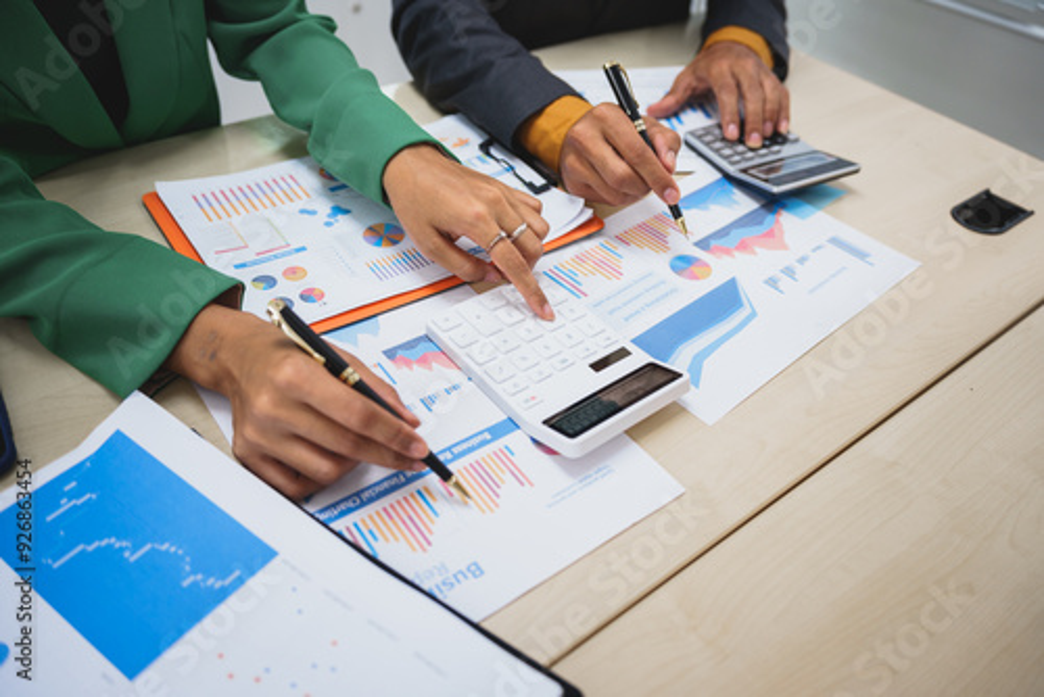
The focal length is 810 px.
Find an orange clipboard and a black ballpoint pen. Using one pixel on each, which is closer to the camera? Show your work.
Orange clipboard: at (360, 309), depth ≈ 51.2 cm
Black ballpoint pen: at (347, 376), depth ≈ 41.6 cm
Compare the depths: 41.6 < 51.2
Answer: black ballpoint pen
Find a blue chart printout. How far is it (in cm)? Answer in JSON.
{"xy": [725, 282], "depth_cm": 54.9}
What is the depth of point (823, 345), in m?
0.514
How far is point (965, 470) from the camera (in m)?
0.457
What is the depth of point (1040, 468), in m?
0.461
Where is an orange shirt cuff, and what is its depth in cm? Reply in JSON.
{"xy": [552, 128], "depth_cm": 62.9}
